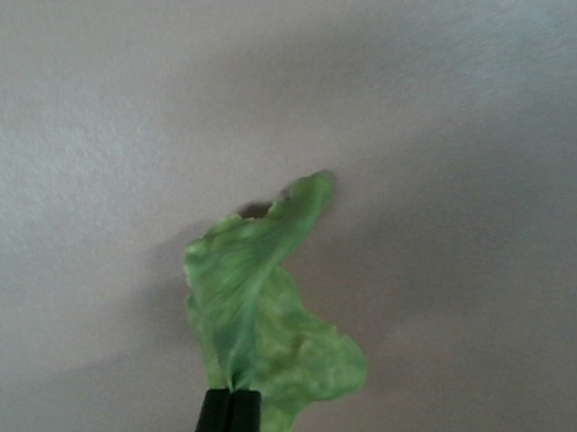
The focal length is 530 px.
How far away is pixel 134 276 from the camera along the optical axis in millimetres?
219

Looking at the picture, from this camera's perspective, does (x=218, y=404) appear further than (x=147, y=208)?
No

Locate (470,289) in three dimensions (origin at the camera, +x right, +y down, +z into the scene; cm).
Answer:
(8.1, 3.3, 23.4)

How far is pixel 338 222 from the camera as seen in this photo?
0.734 ft

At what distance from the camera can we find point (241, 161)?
0.709 feet

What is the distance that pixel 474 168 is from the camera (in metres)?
0.226

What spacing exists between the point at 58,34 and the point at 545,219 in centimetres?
21.6

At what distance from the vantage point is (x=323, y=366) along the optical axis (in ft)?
0.650

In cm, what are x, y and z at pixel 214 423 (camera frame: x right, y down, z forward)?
(-2.0, 5.5, 13.5)

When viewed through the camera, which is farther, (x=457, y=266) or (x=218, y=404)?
(x=457, y=266)

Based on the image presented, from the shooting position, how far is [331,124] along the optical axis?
21.7 cm

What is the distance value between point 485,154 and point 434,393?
11.0 cm

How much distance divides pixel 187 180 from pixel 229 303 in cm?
6.0

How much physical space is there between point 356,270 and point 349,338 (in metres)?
0.030

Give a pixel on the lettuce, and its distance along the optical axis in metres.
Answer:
[261,315], 0.187 metres

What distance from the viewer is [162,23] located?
0.673 ft

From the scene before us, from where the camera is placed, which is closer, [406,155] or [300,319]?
[300,319]

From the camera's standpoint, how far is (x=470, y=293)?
234 mm
